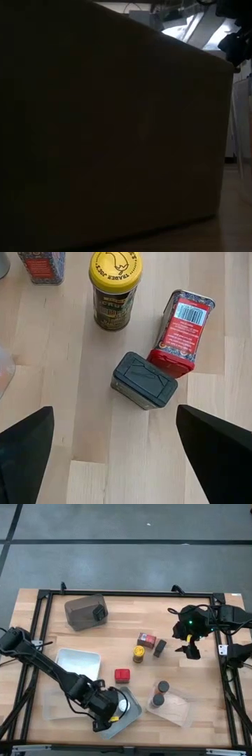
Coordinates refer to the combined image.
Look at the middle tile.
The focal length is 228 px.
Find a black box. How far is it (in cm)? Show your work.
Pixel: (144, 381)
Opposite edges: (117, 365), (168, 400)
Size in pixels = √((168 − 117)² + (400 − 365)²) = 62 px
Physical size ≈ 5.7 cm
Depth = focal length × physical size ÷ size in pixels = 228 × 5.7 ÷ 62 = 21.0 cm
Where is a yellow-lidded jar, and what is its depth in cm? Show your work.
Pixel: (114, 288)
Opposite edges: (93, 291), (135, 291)
Size in pixels = 135 − 93 = 42 px
Physical size ≈ 4.1 cm
Depth = focal length × physical size ÷ size in pixels = 228 × 4.1 ÷ 42 = 22.3 cm
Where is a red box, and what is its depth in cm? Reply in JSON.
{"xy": [180, 332], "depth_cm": 23.5}
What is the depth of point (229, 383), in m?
0.290
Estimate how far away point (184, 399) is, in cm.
28.9
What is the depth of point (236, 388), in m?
0.288
